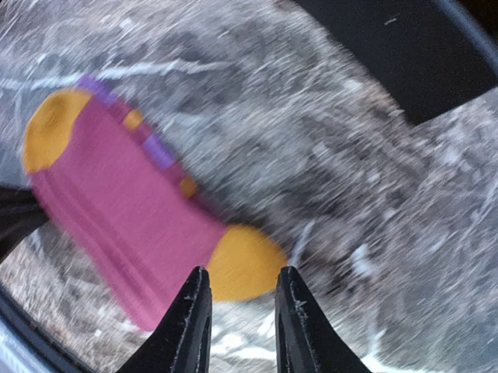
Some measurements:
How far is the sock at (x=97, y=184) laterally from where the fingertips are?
Roughly 83 mm to the left for the sock at (x=97, y=184).
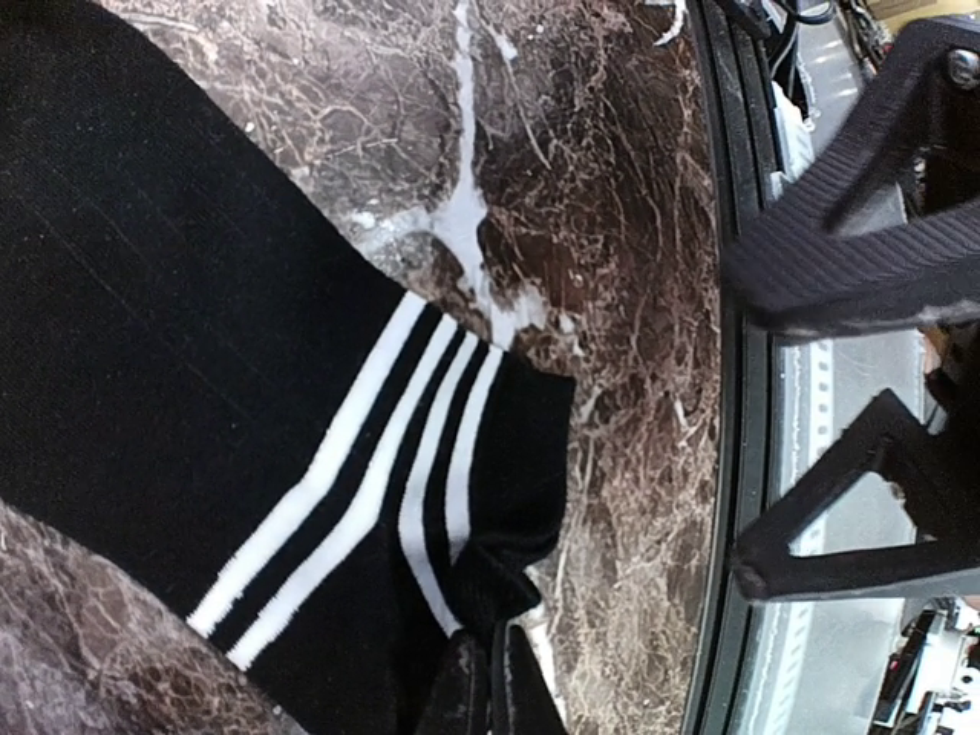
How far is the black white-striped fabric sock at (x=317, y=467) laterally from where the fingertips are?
Roughly 32 mm to the left for the black white-striped fabric sock at (x=317, y=467).
